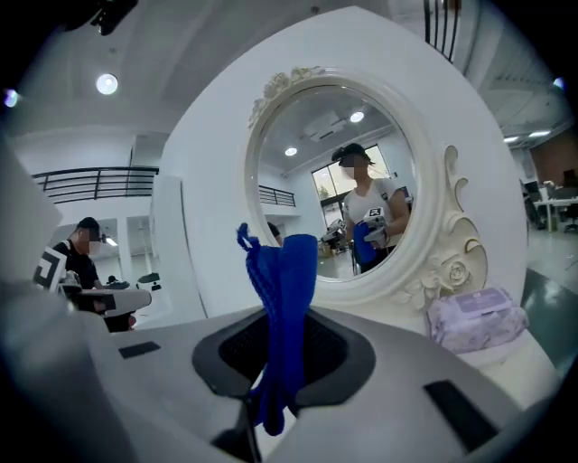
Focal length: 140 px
Checking: how far is pixel 264,114 from my camera right now?
A. 8.1 in
B. 14.3 in

B

How far do you reckon pixel 299,266 is from the blue cloth @ 287,271?

0.3 in

Compare the blue cloth @ 287,271 with pixel 392,288: which one is closer to the camera?
A. the blue cloth @ 287,271
B. pixel 392,288

A

which is nearer, pixel 329,297 or pixel 412,252
A. pixel 412,252
B. pixel 329,297

A

How far is pixel 248,259 to pixel 412,252?
A. 6.5 in
B. 16.0 in
C. 10.2 in
D. 4.1 in

C

Not the pixel distance, the real one: how far is pixel 264,114 from pixel 329,297?
A. 23.0 in
B. 13.1 in
C. 40.4 in

A

